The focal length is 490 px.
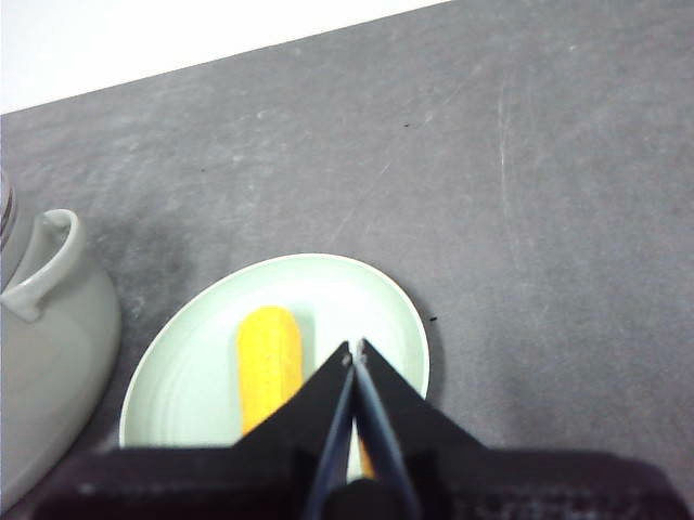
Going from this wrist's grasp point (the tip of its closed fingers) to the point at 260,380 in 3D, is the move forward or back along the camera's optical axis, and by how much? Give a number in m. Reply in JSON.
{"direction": "forward", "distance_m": 0.156}

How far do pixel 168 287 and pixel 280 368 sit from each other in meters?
0.180

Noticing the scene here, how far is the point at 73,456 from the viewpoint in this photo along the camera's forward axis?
33.3 centimetres

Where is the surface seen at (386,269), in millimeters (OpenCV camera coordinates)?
(24, 8, 382)

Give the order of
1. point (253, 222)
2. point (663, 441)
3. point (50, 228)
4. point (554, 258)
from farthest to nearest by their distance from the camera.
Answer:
point (253, 222) → point (554, 258) → point (50, 228) → point (663, 441)

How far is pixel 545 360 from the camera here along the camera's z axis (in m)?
0.301

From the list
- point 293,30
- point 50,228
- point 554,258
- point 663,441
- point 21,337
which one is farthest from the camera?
point 293,30

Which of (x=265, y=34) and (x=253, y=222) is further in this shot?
(x=265, y=34)

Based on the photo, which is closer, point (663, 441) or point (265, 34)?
point (663, 441)

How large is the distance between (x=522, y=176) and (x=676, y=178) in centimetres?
11.1

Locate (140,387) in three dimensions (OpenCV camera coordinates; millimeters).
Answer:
(-144, 86, 329)

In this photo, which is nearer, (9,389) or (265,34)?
(9,389)

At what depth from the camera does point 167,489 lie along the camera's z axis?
52 mm

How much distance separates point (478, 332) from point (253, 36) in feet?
1.933

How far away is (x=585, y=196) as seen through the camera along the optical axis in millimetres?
382

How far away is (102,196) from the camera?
0.552 metres

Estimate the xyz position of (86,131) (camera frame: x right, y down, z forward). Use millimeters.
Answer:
(-372, -176, 678)

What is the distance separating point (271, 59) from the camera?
2.295 feet

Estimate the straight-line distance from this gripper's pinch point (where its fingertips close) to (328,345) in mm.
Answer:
211

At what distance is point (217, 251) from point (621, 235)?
1.076 feet

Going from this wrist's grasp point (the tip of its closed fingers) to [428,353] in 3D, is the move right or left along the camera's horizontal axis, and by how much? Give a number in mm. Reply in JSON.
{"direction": "right", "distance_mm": 44}

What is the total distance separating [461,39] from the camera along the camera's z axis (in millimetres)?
604

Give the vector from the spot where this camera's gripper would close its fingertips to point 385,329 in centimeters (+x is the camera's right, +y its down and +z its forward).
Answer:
(2.1, 2.3, 20.1)

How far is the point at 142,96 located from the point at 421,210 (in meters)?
0.510

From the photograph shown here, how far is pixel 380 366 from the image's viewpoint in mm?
113

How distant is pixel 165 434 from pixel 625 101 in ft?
1.541

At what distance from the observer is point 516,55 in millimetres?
547
